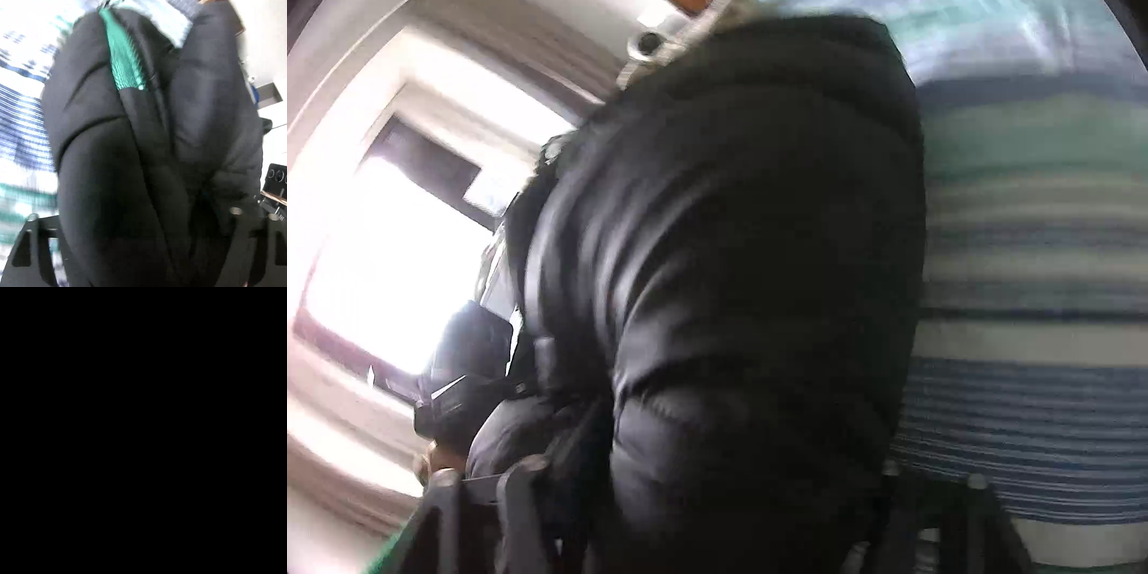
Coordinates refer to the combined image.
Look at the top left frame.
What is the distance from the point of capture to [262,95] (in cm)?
198.5

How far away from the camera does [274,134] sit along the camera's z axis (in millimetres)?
1666

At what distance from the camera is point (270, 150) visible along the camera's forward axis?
1682mm

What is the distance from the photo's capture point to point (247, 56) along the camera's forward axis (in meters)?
1.421

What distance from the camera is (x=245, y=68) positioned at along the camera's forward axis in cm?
165.2

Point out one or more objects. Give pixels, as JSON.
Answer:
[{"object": "black puffer jacket", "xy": [153, 141]}, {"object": "green zipper tape", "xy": [125, 64]}]

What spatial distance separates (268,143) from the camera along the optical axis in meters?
1.740
